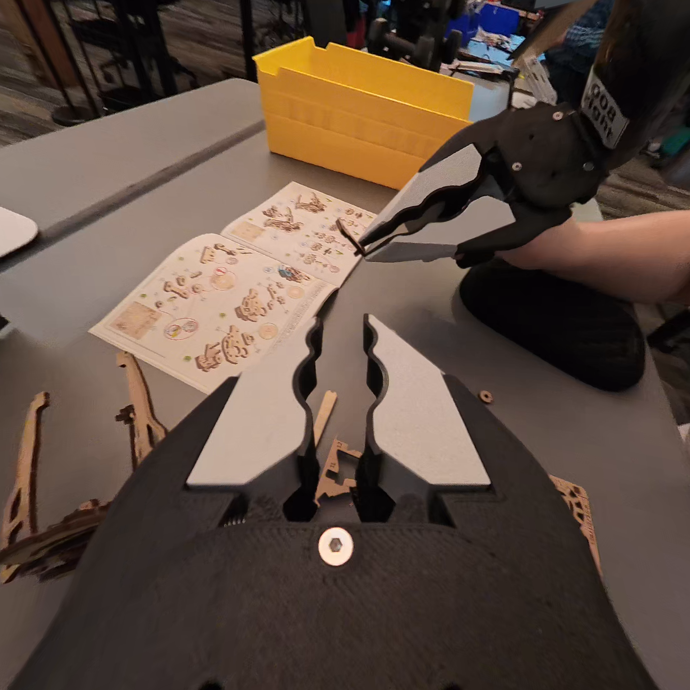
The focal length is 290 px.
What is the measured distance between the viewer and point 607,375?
25.9cm

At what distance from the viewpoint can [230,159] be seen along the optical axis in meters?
0.403

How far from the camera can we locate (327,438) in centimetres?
20.1

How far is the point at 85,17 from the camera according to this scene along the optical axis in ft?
9.642

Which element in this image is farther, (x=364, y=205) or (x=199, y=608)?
(x=364, y=205)

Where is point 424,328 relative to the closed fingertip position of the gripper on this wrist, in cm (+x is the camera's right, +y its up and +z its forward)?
(7.7, 0.2, 12.4)

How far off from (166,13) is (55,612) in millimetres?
5849

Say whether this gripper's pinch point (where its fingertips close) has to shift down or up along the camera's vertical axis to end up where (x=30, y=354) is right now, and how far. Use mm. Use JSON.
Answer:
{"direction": "down", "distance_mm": 21}

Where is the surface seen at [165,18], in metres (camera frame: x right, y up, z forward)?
(-2.138, 3.900, 3.454)

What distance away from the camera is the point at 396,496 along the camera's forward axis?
0.236 feet

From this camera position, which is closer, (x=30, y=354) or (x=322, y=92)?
(x=30, y=354)

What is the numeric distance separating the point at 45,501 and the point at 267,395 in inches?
6.64

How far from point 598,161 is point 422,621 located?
0.260 meters

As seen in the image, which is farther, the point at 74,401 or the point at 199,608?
the point at 74,401

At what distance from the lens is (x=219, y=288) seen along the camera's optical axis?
0.246m

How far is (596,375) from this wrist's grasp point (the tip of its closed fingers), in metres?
0.255

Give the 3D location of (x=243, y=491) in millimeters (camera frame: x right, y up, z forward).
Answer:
(-22, -32, 63)

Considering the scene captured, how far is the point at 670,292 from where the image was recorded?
0.996 ft

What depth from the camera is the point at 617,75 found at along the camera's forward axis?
145 mm

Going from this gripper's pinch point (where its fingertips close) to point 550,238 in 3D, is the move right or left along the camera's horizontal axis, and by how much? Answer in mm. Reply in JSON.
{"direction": "right", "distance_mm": 174}

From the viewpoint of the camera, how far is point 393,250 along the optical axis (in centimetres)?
20.7

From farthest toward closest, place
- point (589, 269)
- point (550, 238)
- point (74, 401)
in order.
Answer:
point (589, 269) → point (550, 238) → point (74, 401)

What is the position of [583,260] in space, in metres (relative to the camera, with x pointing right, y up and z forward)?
(0.225, 0.080, 0.274)

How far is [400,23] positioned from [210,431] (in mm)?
1164

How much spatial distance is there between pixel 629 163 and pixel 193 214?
4.590m

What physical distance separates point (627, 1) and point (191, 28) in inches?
205.63

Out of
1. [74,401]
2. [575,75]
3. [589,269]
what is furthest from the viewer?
[575,75]
